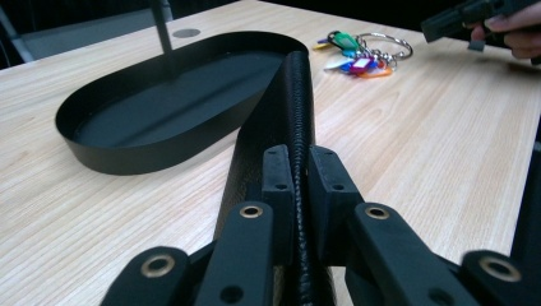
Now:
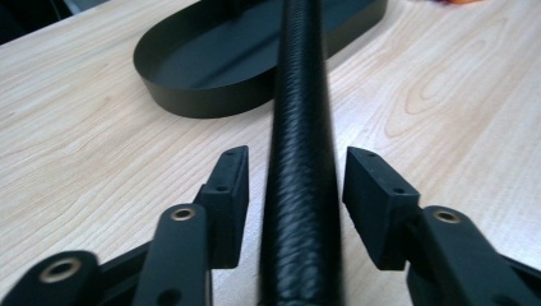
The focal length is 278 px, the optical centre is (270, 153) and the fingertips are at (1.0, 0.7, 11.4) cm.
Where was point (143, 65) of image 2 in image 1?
[65, 124]
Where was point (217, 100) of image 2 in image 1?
[137, 157]
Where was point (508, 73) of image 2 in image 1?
[396, 138]
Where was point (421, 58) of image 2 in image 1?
[330, 122]
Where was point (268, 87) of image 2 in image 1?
[190, 146]
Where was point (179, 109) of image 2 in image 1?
[98, 165]
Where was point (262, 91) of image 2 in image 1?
[184, 149]
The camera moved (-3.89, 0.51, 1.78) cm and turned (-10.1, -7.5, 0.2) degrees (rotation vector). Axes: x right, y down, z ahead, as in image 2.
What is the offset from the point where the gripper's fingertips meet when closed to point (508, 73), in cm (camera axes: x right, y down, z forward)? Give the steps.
In image 1: (396, 138)
Lens distortion: small
Corrected for the turn = (396, 138) rotated by (10.1, 7.5, -0.2) degrees = (447, 84)
Disparity in x = 447 - 508 = -61 px
Pixels from centre = 447 - 270 = 177 px
Depth = (focal length * move right - pixels from centre * move ahead) / disparity = (278 * (-3.89) - 177 * 1.78) / (-61) = (-1081.42 - 315.06) / (-61) = -1396.48 / (-61) = 22.9 cm
Right of the camera ~ 19.8 cm
Down from the camera ~ -6.7 cm
Offset = (right, down, depth) - fingertips = (19.8, -6.7, 22.9) - (1.0, 0.7, 11.4) = (18.8, -7.4, 11.5) cm
Between the fingers? no
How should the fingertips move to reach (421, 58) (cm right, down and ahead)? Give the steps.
In image 1: (330, 122)
Lens distortion: small
Corrected for the turn = (330, 122) rotated by (10.1, 7.5, -0.2) degrees = (372, 68)
Disparity in x = 372 - 421 = -49 px
Pixels from centre = 372 - 270 = 102 px
Depth = (focal length * move right - pixels from centre * move ahead) / disparity = (278 * (-3.89) - 102 * 1.78) / (-49) = (-1081.42 - 181.56) / (-49) = -1262.98 / (-49) = 25.8 cm
Right of the camera ~ 14.2 cm
Down from the camera ~ -8.9 cm
Offset = (right, down, depth) - fingertips = (14.2, -8.9, 25.8) - (1.0, 0.7, 11.4) = (13.2, -9.6, 14.4) cm
Between the fingers? no
